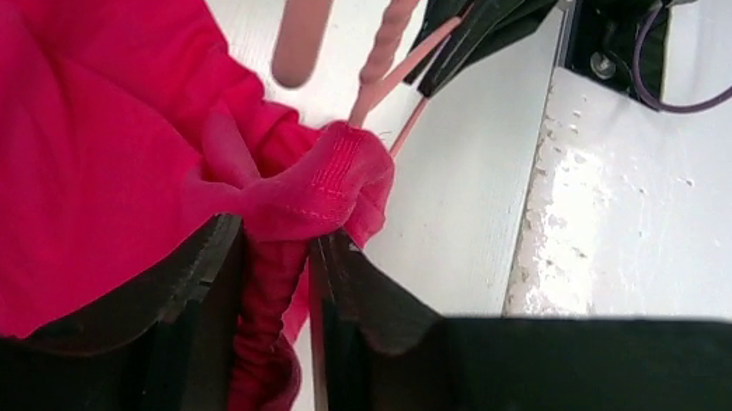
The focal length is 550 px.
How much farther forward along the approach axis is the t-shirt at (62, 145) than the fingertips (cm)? 19.0 cm forward.
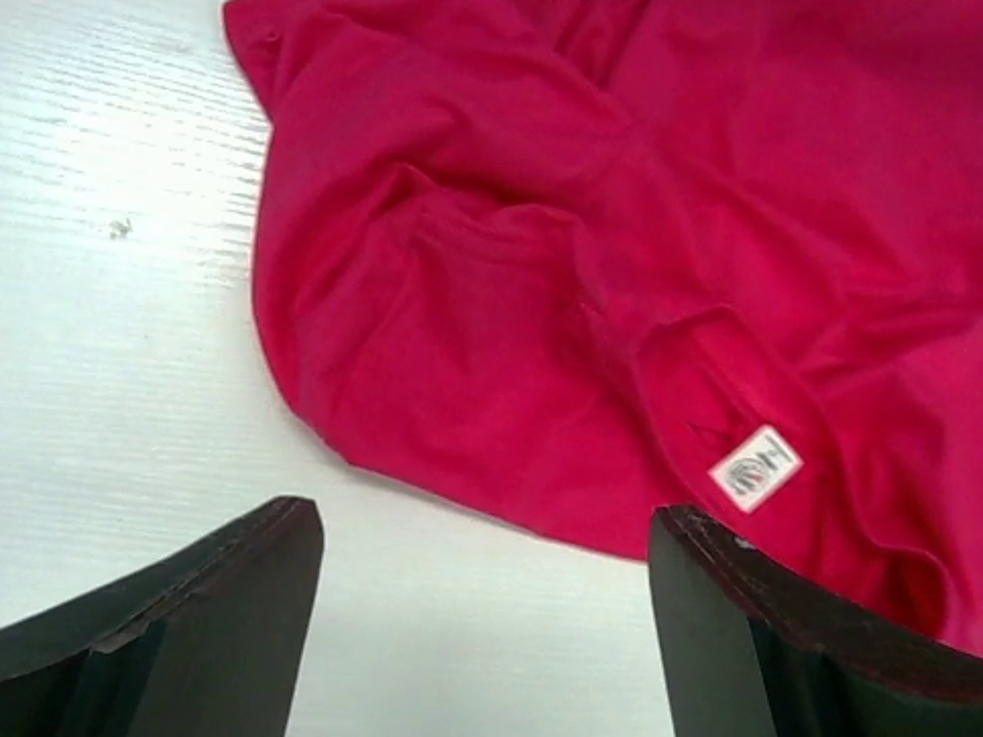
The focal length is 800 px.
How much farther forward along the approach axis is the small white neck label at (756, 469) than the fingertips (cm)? 12.1 cm forward.
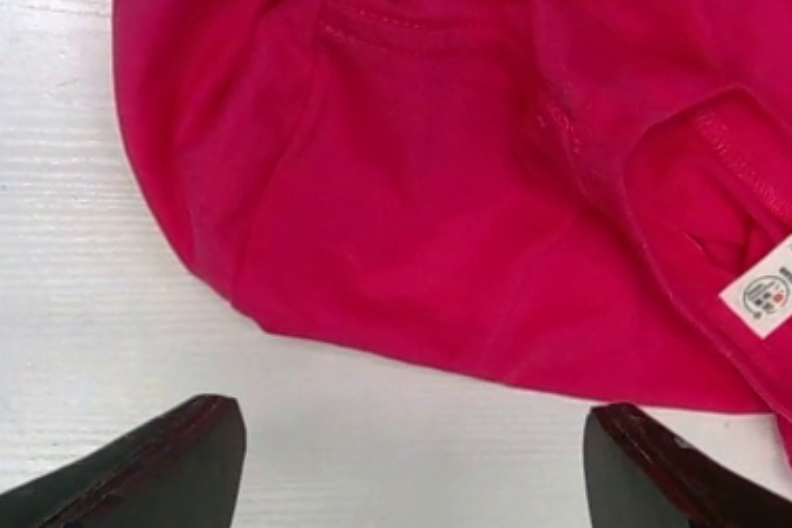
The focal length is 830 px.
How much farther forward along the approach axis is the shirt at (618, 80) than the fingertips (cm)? 11.7 cm forward.
